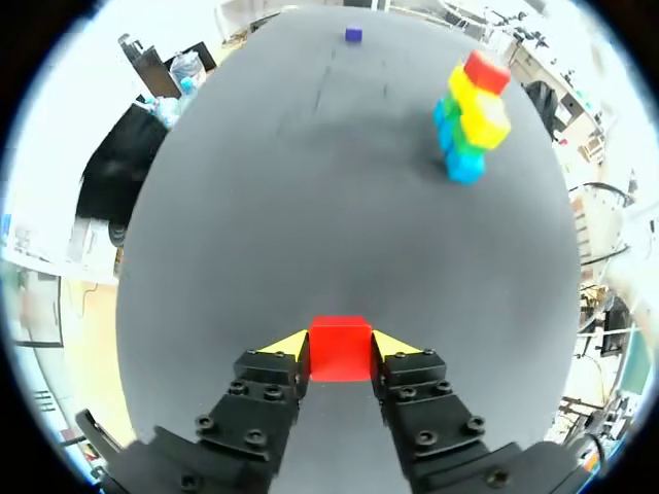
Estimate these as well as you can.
**How much distance separates the camera from the surface at (432, 273)? Answer in centimeters.**
The camera is 18.0 cm from the surface at (432, 273).

**does the surface at (391, 236) sit closer to the lens than the red cube near (340, 351) does
(yes/no)**
No

**Is the surface at (167, 198) set back farther from the camera than the surface at (311, 85)? (yes/no)**
No

**More than 30 cm between the camera and the surface at (219, 383)? (yes/no)**
No

**Depth comparison between the surface at (455, 245) and the surface at (251, 413): which is farther?**
I'd go with the surface at (455, 245).

**Measure how far the red cube near (340, 351) and the surface at (219, 383) are from each other. Answer in centimeters.**
I'd say 14.4 cm.

